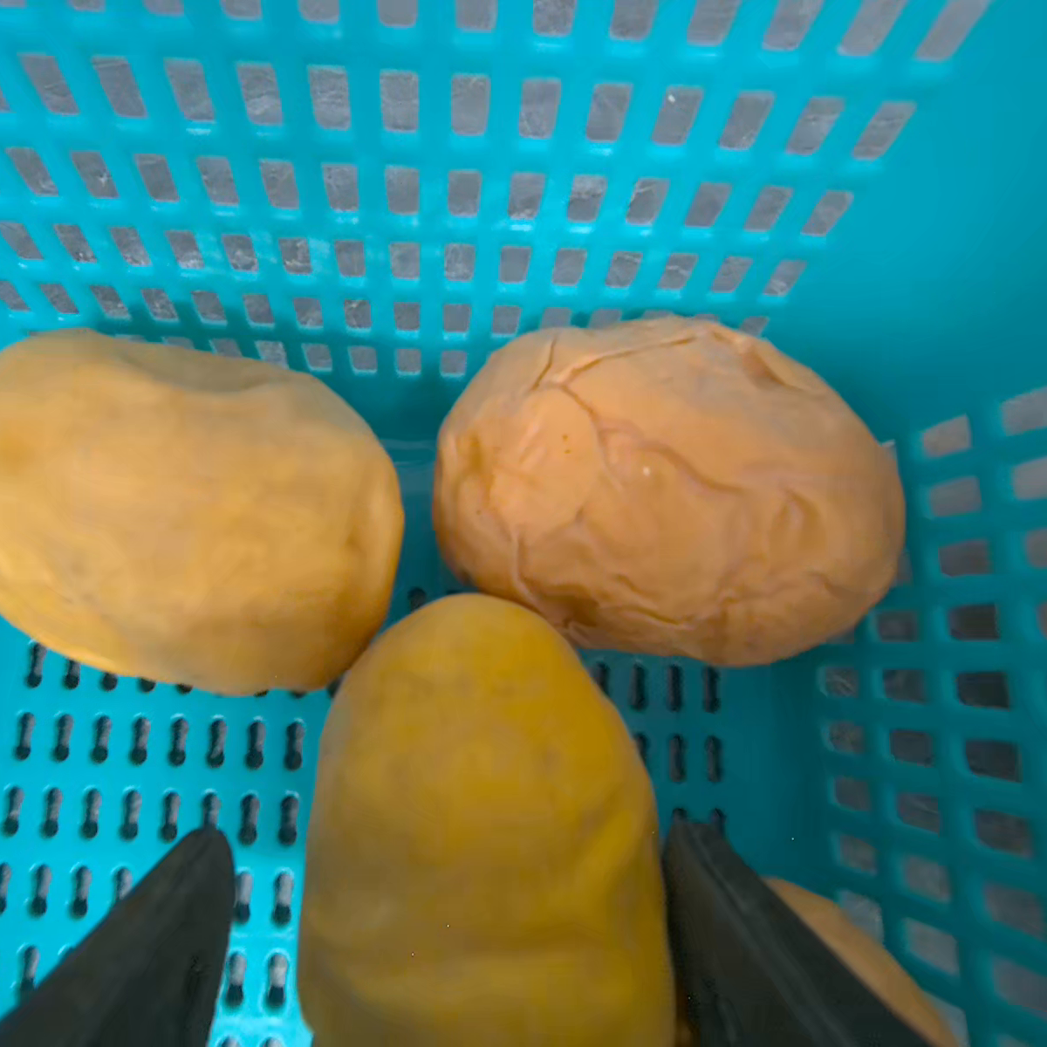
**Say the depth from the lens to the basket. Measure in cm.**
8.9

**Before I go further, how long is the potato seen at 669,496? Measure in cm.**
8.4

